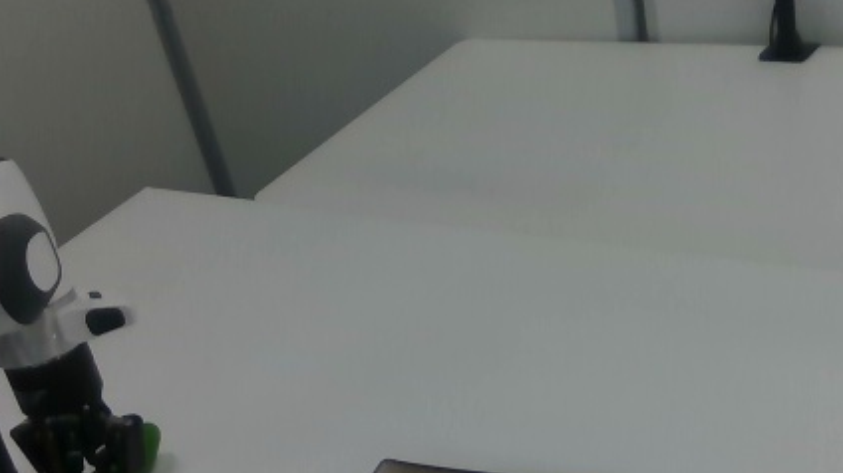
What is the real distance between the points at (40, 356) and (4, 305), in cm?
12.2
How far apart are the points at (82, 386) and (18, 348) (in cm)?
6.9
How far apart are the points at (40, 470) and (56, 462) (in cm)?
3.3
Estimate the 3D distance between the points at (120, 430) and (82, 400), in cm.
4.4
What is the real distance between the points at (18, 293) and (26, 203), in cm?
11.5
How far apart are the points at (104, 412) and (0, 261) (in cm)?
22.1
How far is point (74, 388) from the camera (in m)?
1.099
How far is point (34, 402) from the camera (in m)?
1.092
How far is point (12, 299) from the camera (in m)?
0.962
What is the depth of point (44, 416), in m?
1.097
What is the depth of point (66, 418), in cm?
112.5
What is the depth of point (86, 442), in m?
1.125
